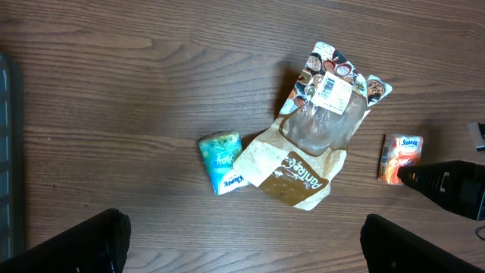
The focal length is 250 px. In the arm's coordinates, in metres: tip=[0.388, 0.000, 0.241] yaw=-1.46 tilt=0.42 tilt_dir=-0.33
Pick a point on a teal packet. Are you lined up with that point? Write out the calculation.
Teal packet: pixel (221, 148)
Going straight down, the gripper lands at: (210, 151)
Error right in the image ≈ 0.014 m
Error up in the image ≈ 0.005 m
Image right, in the arm's axes = (cos(yaw), sin(yaw)) = (cos(-1.46), sin(-1.46)) = (0.111, -0.994)
Image up, in the arm's axes = (-sin(yaw), cos(yaw)) = (0.994, 0.111)
Move = error right × image right + error up × image up = 0.014 × (0.111, -0.994) + 0.005 × (0.994, 0.111) = (0.007, -0.013) m
New position = tip + move = (0.388, 0.000) + (0.007, -0.013) = (0.395, -0.013) m
Distance to move = √(0.007² + (-0.013)²) = 0.015 m
Lined up (within 0.02 m)? 0.015 < 0.02, so yes
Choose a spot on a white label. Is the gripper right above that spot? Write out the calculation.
White label: pixel (330, 98)
Going straight down, the gripper lands at: (210, 151)
Error right in the image ≈ 0.141 m
Error up in the image ≈ 0.067 m
Image right, in the arm's axes = (cos(yaw), sin(yaw)) = (cos(-1.46), sin(-1.46)) = (0.111, -0.994)
Image up, in the arm's axes = (-sin(yaw), cos(yaw)) = (0.994, 0.111)
Move = error right × image right + error up × image up = 0.141 × (0.111, -0.994) + 0.067 × (0.994, 0.111) = (0.082, -0.133) m
New position = tip + move = (0.388, 0.000) + (0.082, -0.133) = (0.470, -0.133) m
Distance to move = √(0.082² + (-0.133)²) = 0.156 m
Lined up (within 0.02 m)? 0.156 ≥ 0.02, so no
